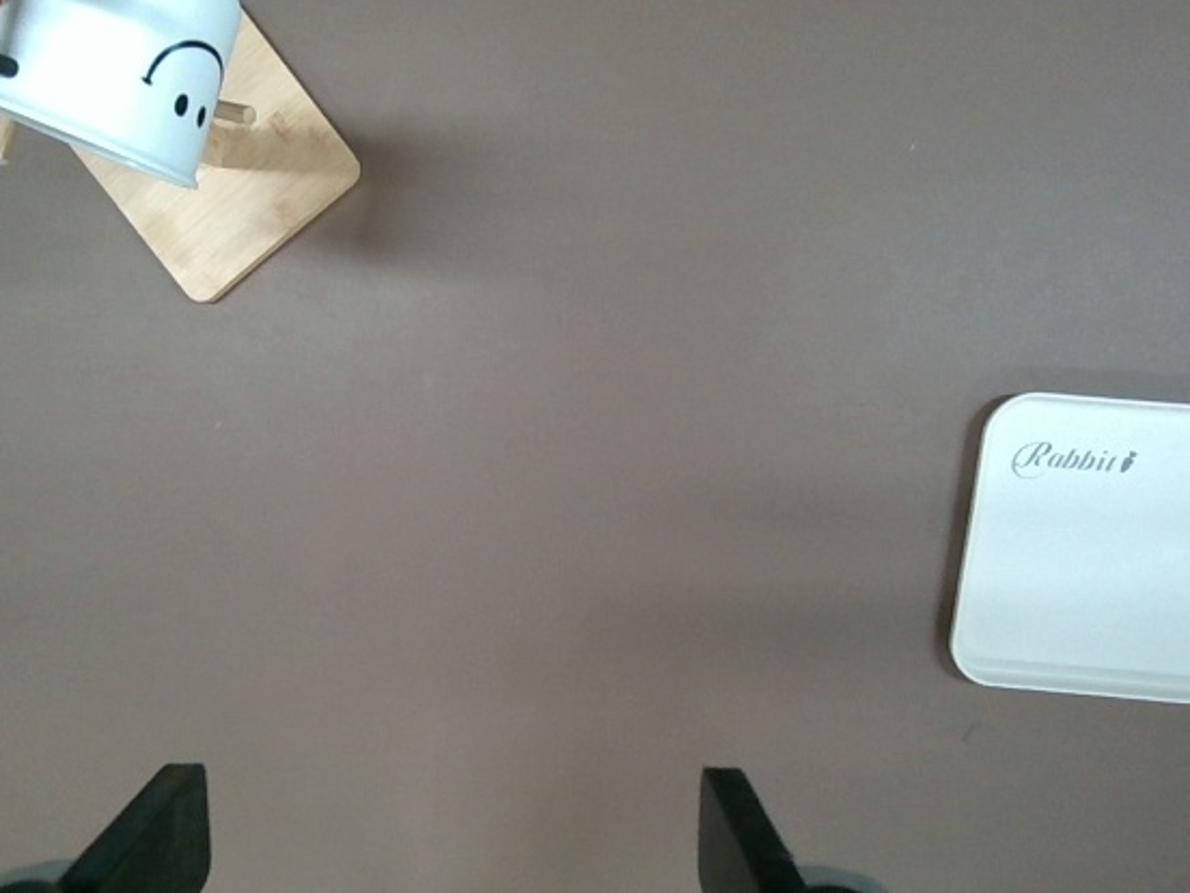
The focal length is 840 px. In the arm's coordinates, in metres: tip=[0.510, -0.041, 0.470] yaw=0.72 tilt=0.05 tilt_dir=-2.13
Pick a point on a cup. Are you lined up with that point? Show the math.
Cup: pixel (115, 70)
Going straight down, the gripper lands at: (526, 513)
Gap right in the image ≈ -0.154 m
Gap up in the image ≈ 0.217 m
Image right, in the arm's axes = (cos(yaw), sin(yaw)) = (cos(0.72), sin(0.72)) = (0.752, 0.659)
Image up, in the arm's axes = (-sin(yaw), cos(yaw)) = (-0.659, 0.752)
Move = gap right × image right + gap up × image up = -0.154 × (0.752, 0.659) + 0.217 × (-0.659, 0.752) = (-0.259, 0.062) m
Target = tip + move = (0.510, -0.041) + (-0.259, 0.062) = (0.251, 0.021) m
Distance to move = √((-0.259)² + 0.062²) = 0.266 m
Lined up (within 0.02 m)? 0.266 ≥ 0.02, so no
